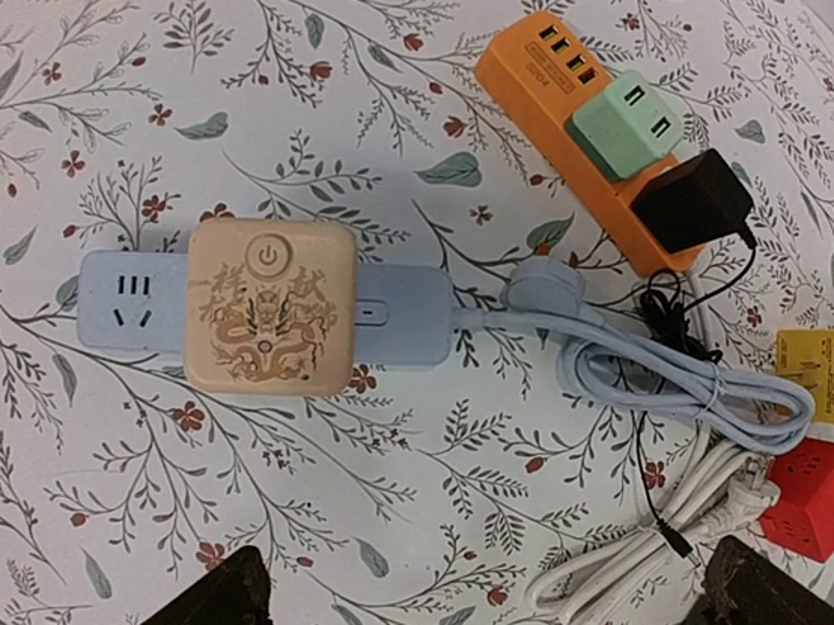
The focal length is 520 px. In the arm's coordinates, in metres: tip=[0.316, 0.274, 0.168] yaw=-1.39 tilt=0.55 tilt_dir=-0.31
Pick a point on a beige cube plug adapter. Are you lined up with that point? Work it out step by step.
Beige cube plug adapter: at (270, 330)
Where the gripper would land: (394, 437)
Error right in the image ~ -0.048 m
Error up in the image ~ 0.051 m
Image right, in the arm's axes = (cos(yaw), sin(yaw)) = (cos(-1.39), sin(-1.39)) = (0.180, -0.984)
Image up, in the arm's axes = (-sin(yaw), cos(yaw)) = (0.984, 0.180)
Move = error right * image right + error up * image up = -0.048 * (0.180, -0.984) + 0.051 * (0.984, 0.180) = (0.042, 0.056) m
Target = tip + move = (0.316, 0.274) + (0.042, 0.056) = (0.358, 0.330) m
Length of the move = sqrt(0.042**2 + 0.056**2) = 0.070 m
Lined up (within 0.02 m)? 0.070 >= 0.02, so no
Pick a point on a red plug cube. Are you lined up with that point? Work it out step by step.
Red plug cube: at (825, 497)
Where the gripper would land: (394, 437)
Error right in the image ~ 0.250 m
Error up in the image ~ -0.058 m
Image right, in the arm's axes = (cos(yaw), sin(yaw)) = (cos(-1.39), sin(-1.39)) = (0.180, -0.984)
Image up, in the arm's axes = (-sin(yaw), cos(yaw)) = (0.984, 0.180)
Move = error right * image right + error up * image up = 0.250 * (0.180, -0.984) + (-0.058) * (0.984, 0.180) = (-0.012, -0.256) m
Target = tip + move = (0.316, 0.274) + (-0.012, -0.256) = (0.304, 0.018) m
Length of the move = sqrt((-0.012)**2 + (-0.256)**2) = 0.256 m
Lined up (within 0.02 m)? 0.256 >= 0.02, so no
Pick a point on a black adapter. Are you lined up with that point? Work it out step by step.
Black adapter: at (697, 204)
Where the gripper would land: (394, 437)
Error right in the image ~ 0.126 m
Error up in the image ~ 0.106 m
Image right, in the arm's axes = (cos(yaw), sin(yaw)) = (cos(-1.39), sin(-1.39)) = (0.180, -0.984)
Image up, in the arm's axes = (-sin(yaw), cos(yaw)) = (0.984, 0.180)
Move = error right * image right + error up * image up = 0.126 * (0.180, -0.984) + 0.106 * (0.984, 0.180) = (0.127, -0.105) m
Target = tip + move = (0.316, 0.274) + (0.127, -0.105) = (0.443, 0.169) m
Length of the move = sqrt(0.127**2 + (-0.105)**2) = 0.165 m
Lined up (within 0.02 m)? 0.165 >= 0.02, so no
